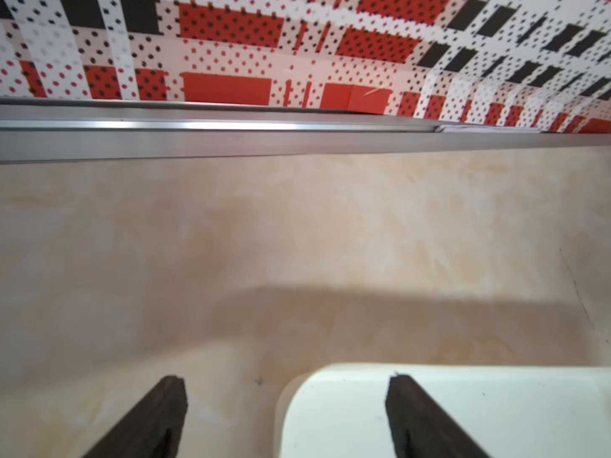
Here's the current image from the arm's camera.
depth reading for point <33, 30>	16 centimetres.
point <242, 76> depth	22 centimetres.
point <218, 199> camera distance	18 centimetres.
point <459, 334> farther than point <95, 354> by	8 centimetres.
